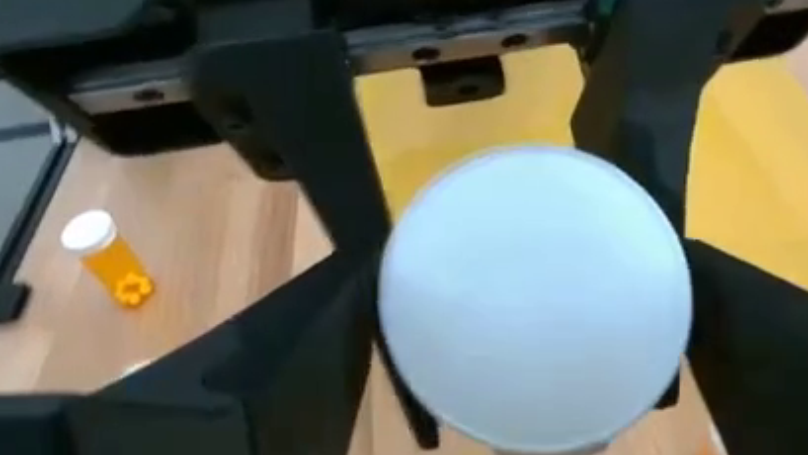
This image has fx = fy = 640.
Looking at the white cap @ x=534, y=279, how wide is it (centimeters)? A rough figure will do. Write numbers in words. Four centimetres
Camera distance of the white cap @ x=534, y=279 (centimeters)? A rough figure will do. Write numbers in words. Nine centimetres
